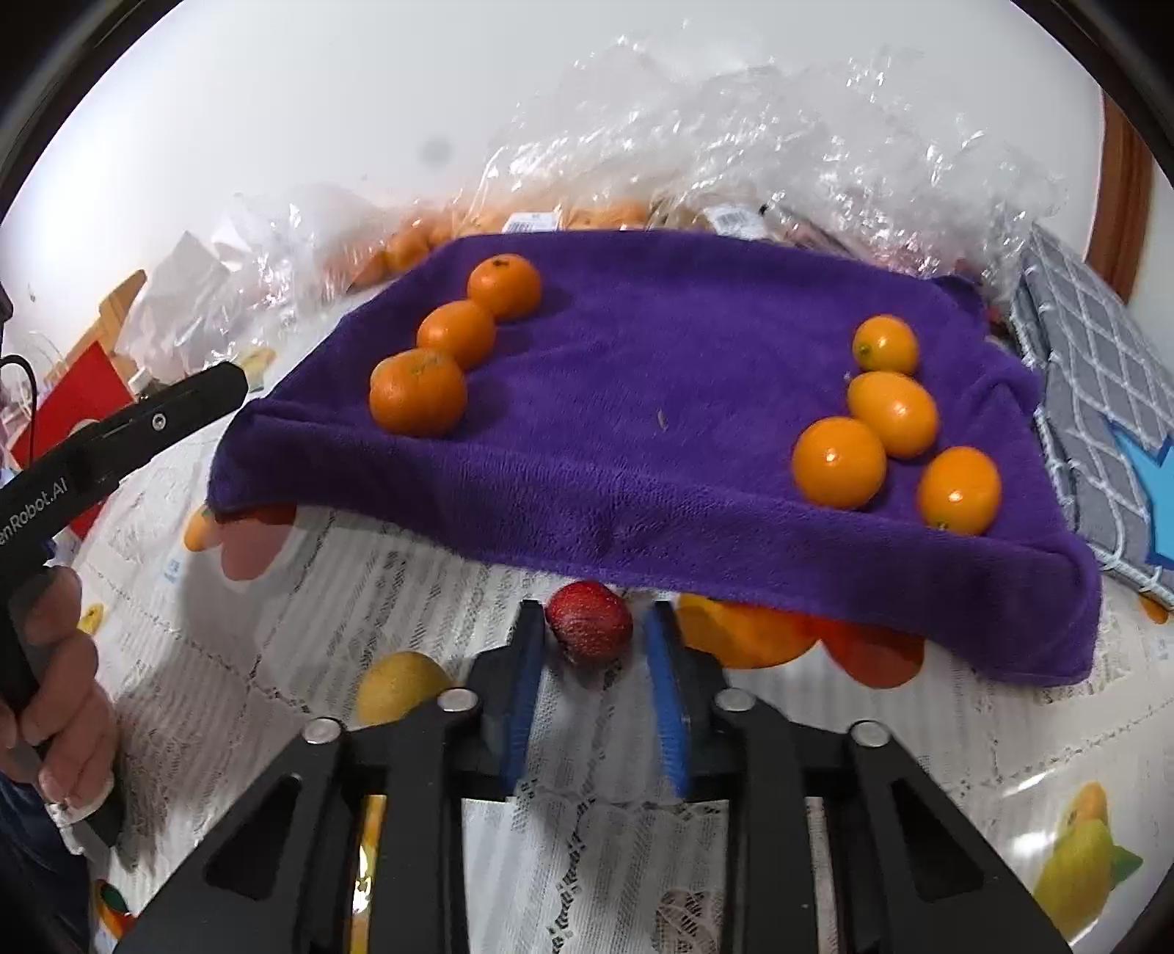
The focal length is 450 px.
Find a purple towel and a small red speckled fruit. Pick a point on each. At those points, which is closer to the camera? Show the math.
Purple towel: at (629, 428), depth ≈ 17.4 cm
Small red speckled fruit: at (588, 621), depth ≈ 11.3 cm
Depths: 11.3 < 17.4
Answer: small red speckled fruit
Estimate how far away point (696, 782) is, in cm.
6.4
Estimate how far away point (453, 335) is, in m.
0.197
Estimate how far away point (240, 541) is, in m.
0.160
